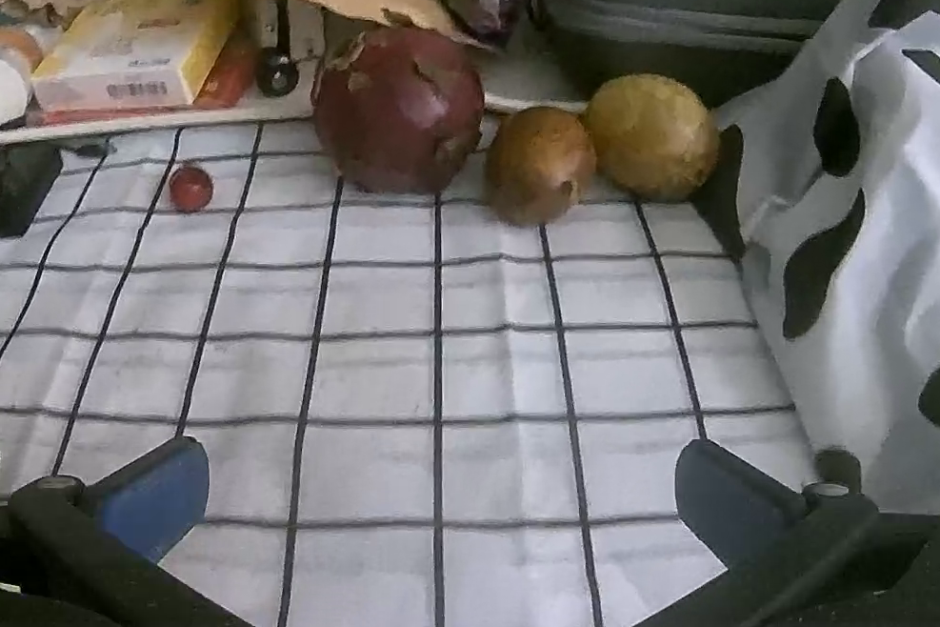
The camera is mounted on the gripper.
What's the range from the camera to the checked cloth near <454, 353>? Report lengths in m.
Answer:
0.261 metres.
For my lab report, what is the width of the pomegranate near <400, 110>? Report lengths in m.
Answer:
0.076 metres.
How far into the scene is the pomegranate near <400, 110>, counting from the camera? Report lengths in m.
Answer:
0.288 metres.
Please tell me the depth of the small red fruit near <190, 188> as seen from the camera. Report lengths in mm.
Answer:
317 millimetres.
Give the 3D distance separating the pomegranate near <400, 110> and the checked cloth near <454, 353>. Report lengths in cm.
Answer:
10.2 centimetres.
